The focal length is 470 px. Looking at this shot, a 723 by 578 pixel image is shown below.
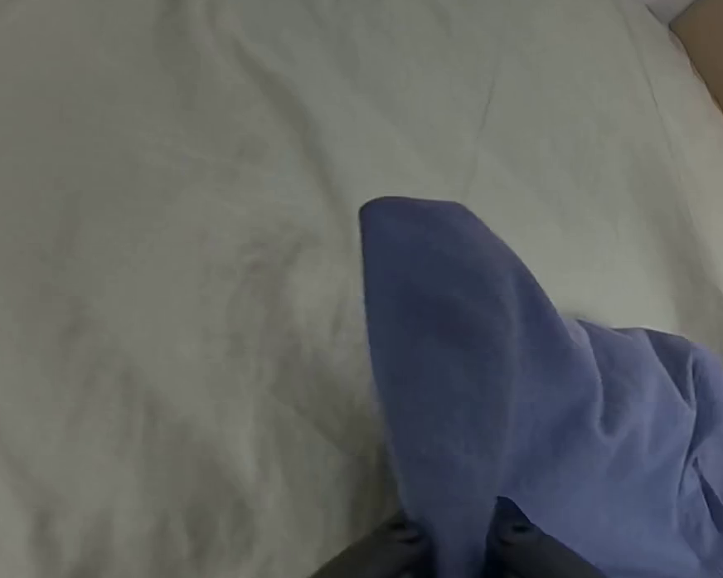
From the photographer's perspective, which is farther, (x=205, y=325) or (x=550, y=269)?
(x=550, y=269)

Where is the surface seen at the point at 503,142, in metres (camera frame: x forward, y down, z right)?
(0.254, -0.086, 0.079)

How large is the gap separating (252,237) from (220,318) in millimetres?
32

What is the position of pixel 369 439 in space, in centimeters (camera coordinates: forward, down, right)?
(14.7, 4.8, 0.1)

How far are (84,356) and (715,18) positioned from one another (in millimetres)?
1264

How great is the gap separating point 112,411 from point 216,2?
19.7 centimetres

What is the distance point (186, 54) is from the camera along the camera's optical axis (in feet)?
0.609

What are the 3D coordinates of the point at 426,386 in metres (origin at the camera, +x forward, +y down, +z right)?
(0.107, 0.023, 0.015)

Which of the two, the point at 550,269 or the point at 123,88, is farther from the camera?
the point at 550,269

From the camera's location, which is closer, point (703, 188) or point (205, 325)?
point (205, 325)

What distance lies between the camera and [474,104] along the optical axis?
10.22 inches

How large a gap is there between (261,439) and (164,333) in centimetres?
4.3

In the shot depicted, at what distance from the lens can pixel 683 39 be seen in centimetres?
85.1

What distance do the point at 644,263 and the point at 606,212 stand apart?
0.043 meters

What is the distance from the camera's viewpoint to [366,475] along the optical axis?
0.141 meters

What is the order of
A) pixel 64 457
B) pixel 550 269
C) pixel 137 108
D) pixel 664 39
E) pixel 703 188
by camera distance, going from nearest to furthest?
pixel 64 457 < pixel 137 108 < pixel 550 269 < pixel 703 188 < pixel 664 39

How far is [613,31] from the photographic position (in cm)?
51.4

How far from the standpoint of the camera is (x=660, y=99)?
0.466m

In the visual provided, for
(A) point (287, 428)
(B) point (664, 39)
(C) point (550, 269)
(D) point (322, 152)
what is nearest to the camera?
(A) point (287, 428)

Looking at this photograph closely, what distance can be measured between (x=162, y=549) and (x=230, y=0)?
239mm

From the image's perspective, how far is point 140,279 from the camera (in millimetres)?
141

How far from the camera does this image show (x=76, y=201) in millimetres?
141

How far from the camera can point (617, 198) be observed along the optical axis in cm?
28.8
